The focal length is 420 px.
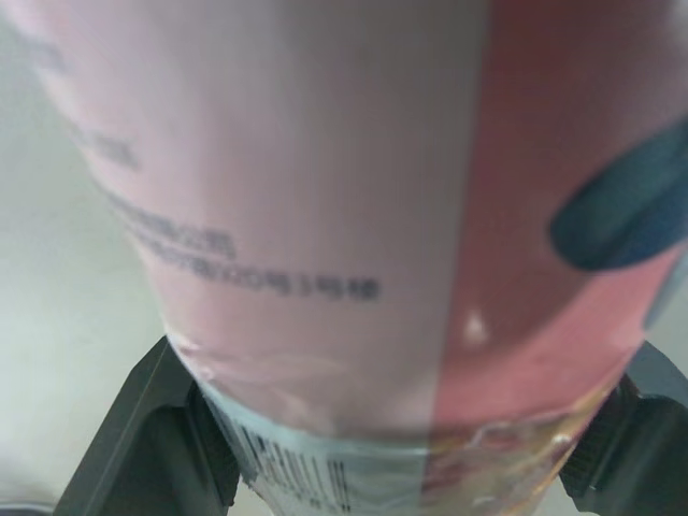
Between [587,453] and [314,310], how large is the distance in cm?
5.2

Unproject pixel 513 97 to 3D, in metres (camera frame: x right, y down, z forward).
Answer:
(0.017, -0.016, 0.042)

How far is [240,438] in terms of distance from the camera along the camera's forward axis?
61 millimetres

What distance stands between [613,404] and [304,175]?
0.183 feet

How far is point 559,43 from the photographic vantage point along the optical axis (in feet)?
0.136

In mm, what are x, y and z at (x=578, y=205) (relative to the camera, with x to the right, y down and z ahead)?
(27, -6, 49)

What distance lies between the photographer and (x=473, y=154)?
0.141 ft

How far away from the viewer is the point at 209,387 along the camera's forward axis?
5.8 centimetres

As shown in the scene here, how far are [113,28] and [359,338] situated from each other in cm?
4.4

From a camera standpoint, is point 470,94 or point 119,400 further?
point 119,400

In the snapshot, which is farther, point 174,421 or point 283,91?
point 174,421

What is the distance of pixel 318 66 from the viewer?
40 millimetres

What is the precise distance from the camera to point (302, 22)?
3.9 centimetres

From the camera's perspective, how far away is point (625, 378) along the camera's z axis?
6.1 cm

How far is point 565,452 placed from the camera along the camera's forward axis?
62 millimetres

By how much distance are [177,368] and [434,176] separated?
49 mm

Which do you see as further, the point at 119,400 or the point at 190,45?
the point at 119,400

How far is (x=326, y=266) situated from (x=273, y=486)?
38 mm

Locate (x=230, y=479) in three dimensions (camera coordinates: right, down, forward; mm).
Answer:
(-20, 39, 74)

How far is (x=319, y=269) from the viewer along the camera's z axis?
4.7cm

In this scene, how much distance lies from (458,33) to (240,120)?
23mm
